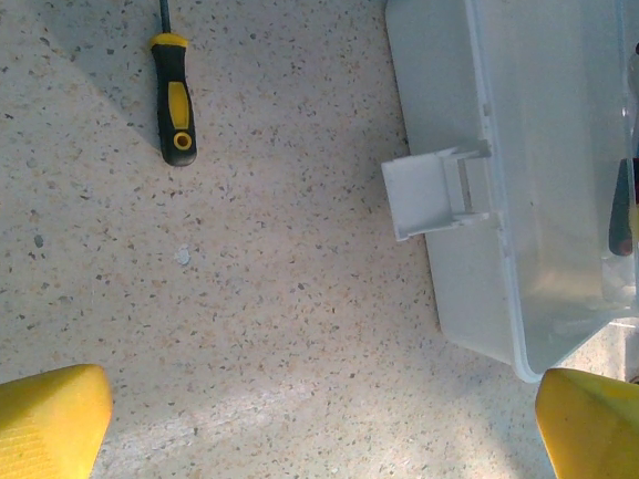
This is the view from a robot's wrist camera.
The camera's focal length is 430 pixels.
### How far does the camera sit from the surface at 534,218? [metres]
0.373 m

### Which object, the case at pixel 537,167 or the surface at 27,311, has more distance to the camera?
the case at pixel 537,167

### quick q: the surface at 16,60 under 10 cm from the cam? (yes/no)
no

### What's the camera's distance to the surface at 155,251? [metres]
0.213 m

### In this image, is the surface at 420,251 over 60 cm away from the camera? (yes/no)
no

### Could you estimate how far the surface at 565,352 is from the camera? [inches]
11.4 in

